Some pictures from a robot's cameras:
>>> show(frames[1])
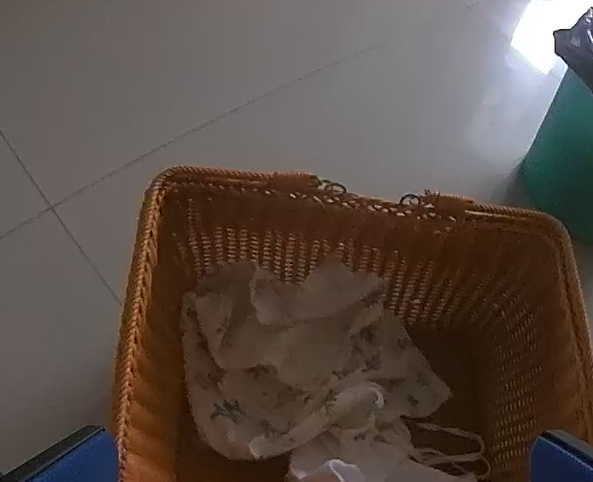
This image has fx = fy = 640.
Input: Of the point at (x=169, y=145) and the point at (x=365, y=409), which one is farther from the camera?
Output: the point at (x=169, y=145)
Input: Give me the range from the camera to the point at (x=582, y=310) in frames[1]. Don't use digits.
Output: five hundred thirty-nine millimetres
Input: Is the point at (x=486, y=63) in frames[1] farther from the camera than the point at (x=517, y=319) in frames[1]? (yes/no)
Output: yes
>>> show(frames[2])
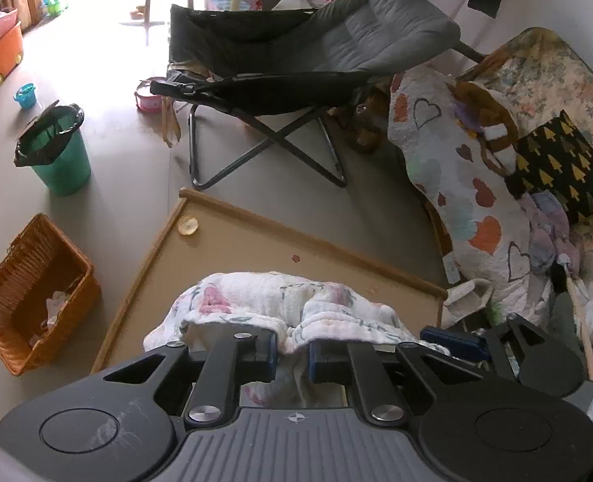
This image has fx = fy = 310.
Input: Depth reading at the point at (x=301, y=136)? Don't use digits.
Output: one thousand two hundred eighty-four millimetres
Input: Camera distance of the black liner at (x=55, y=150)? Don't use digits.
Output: seven hundred eighteen millimetres
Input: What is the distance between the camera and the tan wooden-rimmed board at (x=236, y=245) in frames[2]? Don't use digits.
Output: four hundred ninety-one millimetres
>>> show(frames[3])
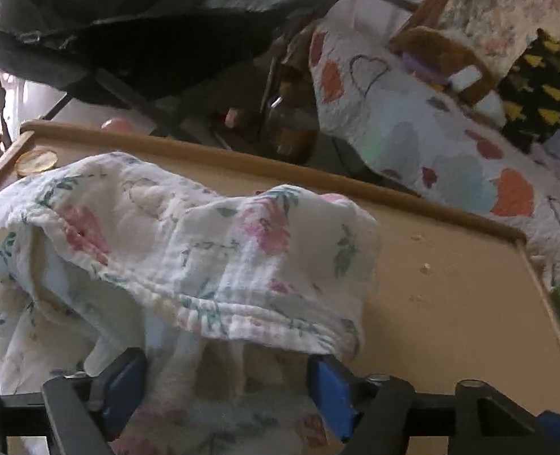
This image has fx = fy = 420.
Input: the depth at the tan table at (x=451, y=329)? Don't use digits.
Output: two hundred eighty-two millimetres
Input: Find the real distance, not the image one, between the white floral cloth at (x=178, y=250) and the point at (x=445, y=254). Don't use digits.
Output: two hundred fifty-nine millimetres
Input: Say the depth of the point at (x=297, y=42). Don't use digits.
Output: one thousand one hundred eighty-three millimetres
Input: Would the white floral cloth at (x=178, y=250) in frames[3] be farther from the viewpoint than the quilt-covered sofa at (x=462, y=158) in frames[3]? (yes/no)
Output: no
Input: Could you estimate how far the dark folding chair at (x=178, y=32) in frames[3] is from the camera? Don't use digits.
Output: six hundred fifty-four millimetres
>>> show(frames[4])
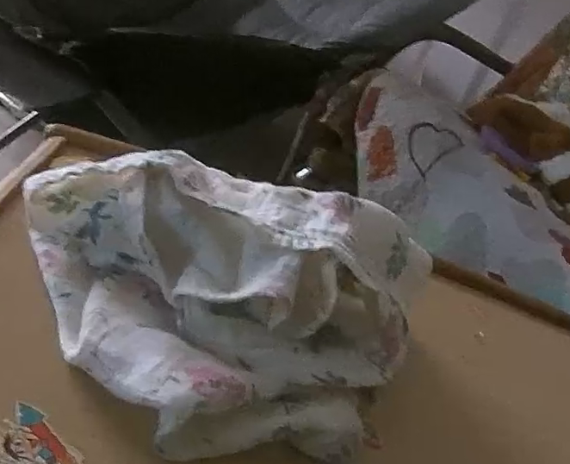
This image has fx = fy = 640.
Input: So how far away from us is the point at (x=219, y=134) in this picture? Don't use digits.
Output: nine hundred sixty-five millimetres
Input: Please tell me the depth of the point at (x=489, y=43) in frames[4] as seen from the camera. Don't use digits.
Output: two thousand sixty-two millimetres
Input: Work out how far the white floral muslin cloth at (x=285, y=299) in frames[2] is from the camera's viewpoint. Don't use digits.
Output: one hundred twenty-nine millimetres
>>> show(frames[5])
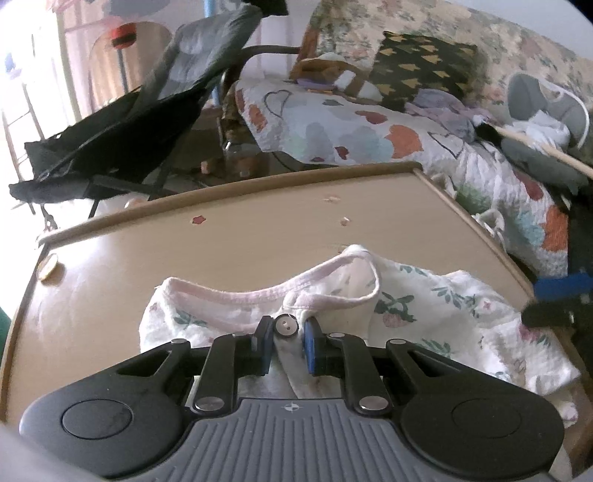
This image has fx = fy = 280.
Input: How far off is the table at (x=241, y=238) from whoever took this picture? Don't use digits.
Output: two hundred thirty-nine millimetres
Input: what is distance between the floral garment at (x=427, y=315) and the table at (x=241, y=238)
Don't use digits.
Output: one hundred sixty-one millimetres
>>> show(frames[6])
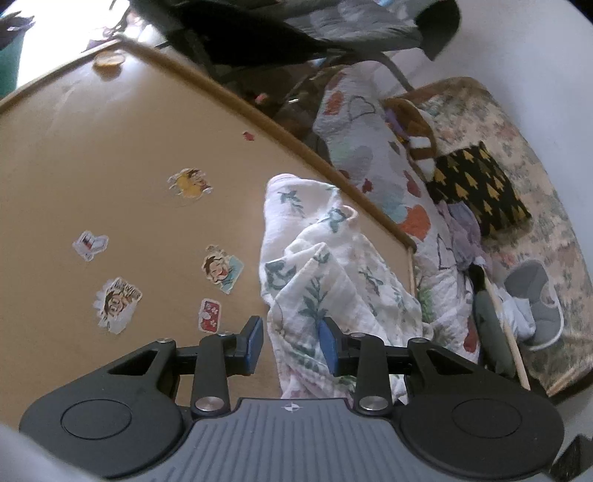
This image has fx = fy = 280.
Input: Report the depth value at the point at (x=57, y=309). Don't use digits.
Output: one hundred two millimetres
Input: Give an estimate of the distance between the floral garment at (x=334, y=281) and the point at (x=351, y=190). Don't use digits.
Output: two hundred nine millimetres
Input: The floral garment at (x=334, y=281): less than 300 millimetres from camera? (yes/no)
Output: yes
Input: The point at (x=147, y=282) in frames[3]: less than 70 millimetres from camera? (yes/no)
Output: no
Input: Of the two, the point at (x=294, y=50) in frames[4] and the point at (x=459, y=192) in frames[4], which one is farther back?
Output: the point at (x=459, y=192) in frames[4]
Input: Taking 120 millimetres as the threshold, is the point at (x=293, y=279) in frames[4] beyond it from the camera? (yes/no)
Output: yes
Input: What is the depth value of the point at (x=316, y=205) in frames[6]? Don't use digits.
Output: two hundred twelve millimetres
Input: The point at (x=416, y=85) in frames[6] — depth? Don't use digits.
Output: one thousand four hundred sixty-four millimetres
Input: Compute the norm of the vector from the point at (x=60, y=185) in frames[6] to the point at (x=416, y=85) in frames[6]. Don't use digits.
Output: one thousand nine hundred eighty millimetres
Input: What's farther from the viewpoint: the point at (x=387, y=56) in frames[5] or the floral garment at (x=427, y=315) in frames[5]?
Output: the point at (x=387, y=56) in frames[5]
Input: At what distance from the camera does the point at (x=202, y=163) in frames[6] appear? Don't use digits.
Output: two hundred seven millimetres
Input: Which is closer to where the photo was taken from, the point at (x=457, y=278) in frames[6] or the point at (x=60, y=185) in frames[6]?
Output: the point at (x=60, y=185) in frames[6]
